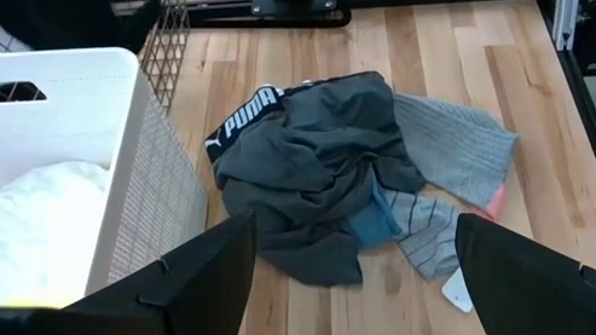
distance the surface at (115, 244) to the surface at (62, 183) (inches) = 7.5
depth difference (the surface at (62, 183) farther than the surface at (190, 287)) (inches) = 13.1
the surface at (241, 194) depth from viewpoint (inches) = 16.0
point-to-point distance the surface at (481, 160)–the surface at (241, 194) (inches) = 10.8
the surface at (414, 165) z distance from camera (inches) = 17.5
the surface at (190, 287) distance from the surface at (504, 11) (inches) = 25.4
